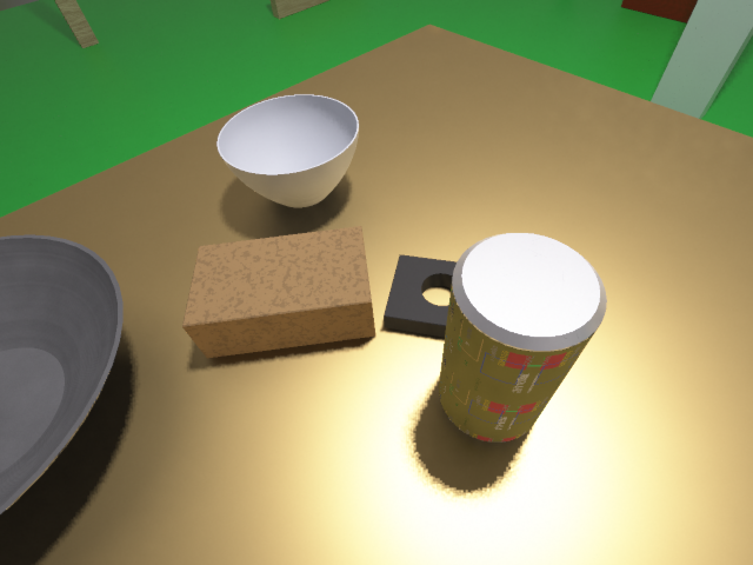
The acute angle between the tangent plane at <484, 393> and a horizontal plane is 90 degrees.
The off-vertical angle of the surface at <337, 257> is 90 degrees.
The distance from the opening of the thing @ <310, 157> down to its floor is 6.3 centimeters.
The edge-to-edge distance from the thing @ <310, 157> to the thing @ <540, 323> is 17.3 centimeters.
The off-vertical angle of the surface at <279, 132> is 27 degrees.
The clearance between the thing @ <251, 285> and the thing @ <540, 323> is 5.6 centimeters.
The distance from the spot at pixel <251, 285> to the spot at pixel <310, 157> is 19.9 centimeters.
